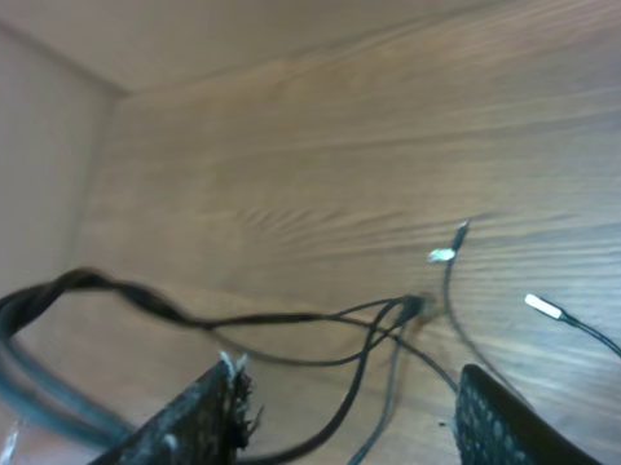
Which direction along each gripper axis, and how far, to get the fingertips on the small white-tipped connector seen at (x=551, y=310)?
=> 17.1 centimeters right, 14.8 centimeters down and 23.7 centimeters forward
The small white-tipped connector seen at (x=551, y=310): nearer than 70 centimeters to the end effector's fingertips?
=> yes
